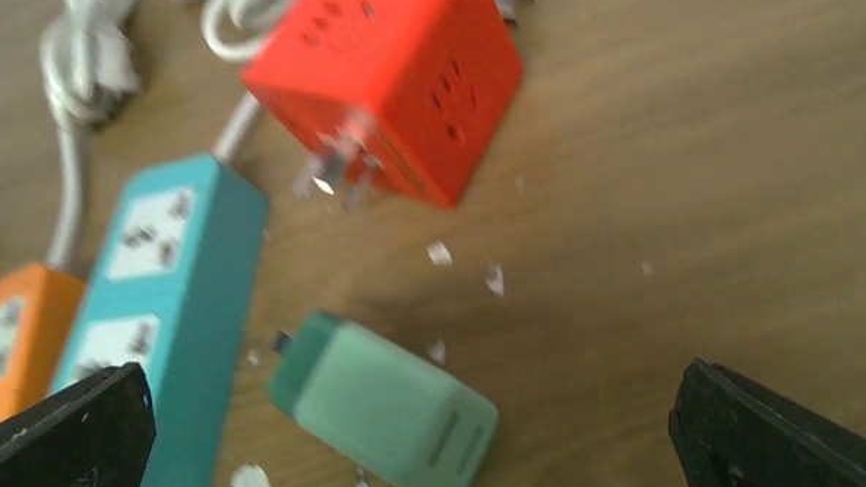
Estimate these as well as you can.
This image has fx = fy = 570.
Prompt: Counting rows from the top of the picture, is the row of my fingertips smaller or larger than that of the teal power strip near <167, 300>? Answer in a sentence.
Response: The row number is larger for the fingertips.

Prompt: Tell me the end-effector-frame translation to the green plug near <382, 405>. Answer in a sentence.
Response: Using the gripper's own axes, the move from the fingertips to the green plug near <382, 405> is 0.3 inches left, 0.9 inches down and 0.8 inches forward.

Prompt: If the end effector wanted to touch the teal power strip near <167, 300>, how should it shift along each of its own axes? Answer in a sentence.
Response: In the end effector's own frame, reaching the teal power strip near <167, 300> takes a move of 3.1 inches left, 1.5 inches down and 3.2 inches forward.

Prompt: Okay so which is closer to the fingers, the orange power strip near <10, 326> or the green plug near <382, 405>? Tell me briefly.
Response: Should be the green plug.

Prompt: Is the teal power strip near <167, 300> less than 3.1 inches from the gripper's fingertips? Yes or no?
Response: no

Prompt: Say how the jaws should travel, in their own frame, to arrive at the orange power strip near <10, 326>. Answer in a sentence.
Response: The gripper should go 6.0 inches left, 2.6 inches down and 4.0 inches forward.

